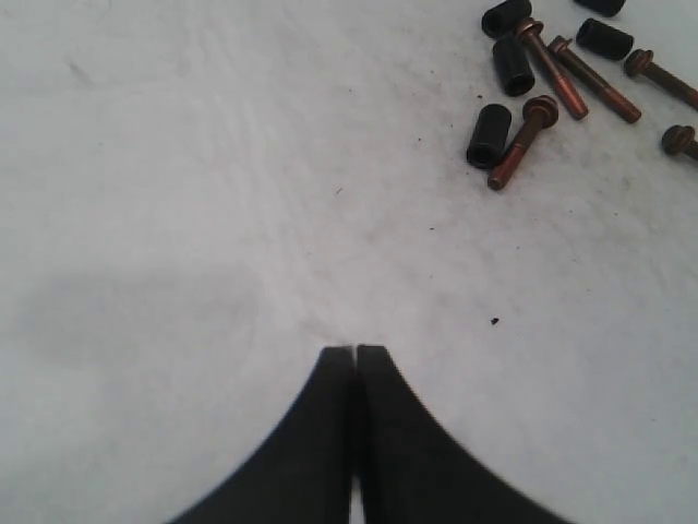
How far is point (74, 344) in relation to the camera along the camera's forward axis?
176 millimetres

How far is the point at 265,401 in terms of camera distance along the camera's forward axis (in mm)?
184

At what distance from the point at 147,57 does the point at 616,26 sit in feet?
1.056

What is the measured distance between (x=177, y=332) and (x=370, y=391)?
0.112 meters

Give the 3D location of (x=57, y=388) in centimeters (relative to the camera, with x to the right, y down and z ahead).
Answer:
(-9.1, 4.6, 16.8)

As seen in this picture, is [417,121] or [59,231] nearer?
[59,231]

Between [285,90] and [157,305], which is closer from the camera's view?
[157,305]

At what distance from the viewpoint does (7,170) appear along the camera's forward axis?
0.659 ft

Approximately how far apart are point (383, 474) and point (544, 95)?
0.909 ft

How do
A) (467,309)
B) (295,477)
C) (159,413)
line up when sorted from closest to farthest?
(295,477) < (159,413) < (467,309)

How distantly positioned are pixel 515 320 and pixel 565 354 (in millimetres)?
25

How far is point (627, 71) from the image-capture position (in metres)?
0.365

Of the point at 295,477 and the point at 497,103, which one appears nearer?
the point at 295,477

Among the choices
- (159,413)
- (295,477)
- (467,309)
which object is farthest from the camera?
(467,309)

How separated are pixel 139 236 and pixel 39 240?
0.032 m

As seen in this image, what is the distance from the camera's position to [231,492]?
0.068 metres

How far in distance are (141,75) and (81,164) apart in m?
0.054

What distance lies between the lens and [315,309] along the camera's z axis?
0.679 feet

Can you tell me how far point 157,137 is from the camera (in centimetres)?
22.7

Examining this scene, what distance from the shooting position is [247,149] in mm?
237

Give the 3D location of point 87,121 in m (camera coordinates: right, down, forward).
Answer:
(-0.107, -0.048, 0.221)

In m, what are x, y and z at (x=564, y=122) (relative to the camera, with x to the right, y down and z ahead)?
(0.125, -0.068, 0.316)

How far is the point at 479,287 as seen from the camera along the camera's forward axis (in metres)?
0.235
